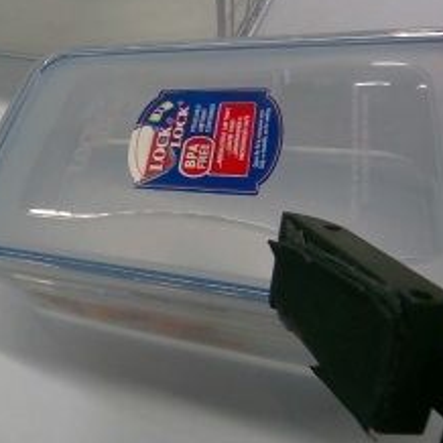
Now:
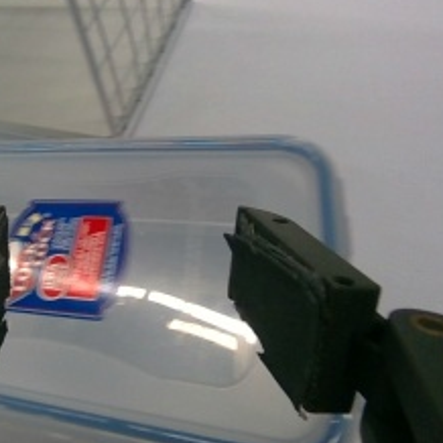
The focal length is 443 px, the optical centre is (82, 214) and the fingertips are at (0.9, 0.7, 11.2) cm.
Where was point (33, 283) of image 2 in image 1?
[171, 162]
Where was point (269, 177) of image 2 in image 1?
[441, 66]
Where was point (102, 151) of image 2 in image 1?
[234, 49]
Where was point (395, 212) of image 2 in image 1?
out of view
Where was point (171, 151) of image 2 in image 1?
[319, 45]
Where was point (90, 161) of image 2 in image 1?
[228, 53]
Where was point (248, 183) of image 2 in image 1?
[417, 72]
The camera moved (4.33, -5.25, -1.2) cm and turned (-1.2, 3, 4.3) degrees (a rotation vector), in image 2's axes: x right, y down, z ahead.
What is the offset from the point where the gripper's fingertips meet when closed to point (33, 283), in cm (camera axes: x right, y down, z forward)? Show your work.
In image 1: (171, 162)
Lens distortion: small
With the camera's turn undone = (171, 162) rotated by (1.2, -3, -4.3) degrees = (143, 147)
Parallax in y = 147 - 283 = -136 px
Pixels from centre = 147 - 214 = -67 px
Depth = (focal length × move down - pixels from centre × move ahead) / parallax = (443 × (-5.25) - (-67) × (-1.2)) / (-136) = (-2325.75 - 80.4) / (-136) = -2406.15 / (-136) = 17.7 cm
Right of the camera = (x - centre x) × depth / focal length = (33 - 82) × 17.7 / 443 = -2.0 cm
Down from the camera = (y - centre y) × depth / focal length = (283 - 214) × 17.7 / 443 = 2.8 cm
From the fingertips = (right, down, depth) - fingertips = (-2.0, 2.8, 17.7) - (0.9, 0.7, 11.2) = (-2.9, 2.1, 6.5) cm
Between the fingers? no
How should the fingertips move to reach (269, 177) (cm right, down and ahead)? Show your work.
In image 1: (441, 66)
Lens distortion: small
With the camera's turn undone = (441, 66) rotated by (1.2, -3, -4.3) degrees = (395, 37)
Parallax in y = 37 - 177 = -140 px
Pixels from centre = 37 - 214 = -177 px
Depth = (focal length × move down - pixels from centre × move ahead) / parallax = (443 × (-5.25) - (-177) × (-1.2)) / (-140) = (-2325.75 - 212.4) / (-140) = -2538.15 / (-140) = 18.1 cm
Right of the camera = (x - centre x) × depth / focal length = (269 - 82) × 18.1 / 443 = 7.6 cm
Down from the camera = (y - centre y) × depth / focal length = (177 - 214) × 18.1 / 443 = -1.5 cm
From the fingertips = (right, down, depth) - fingertips = (7.6, -1.5, 18.1) - (0.9, 0.7, 11.2) = (6.7, -2.2, 6.9) cm
Between the fingers? no
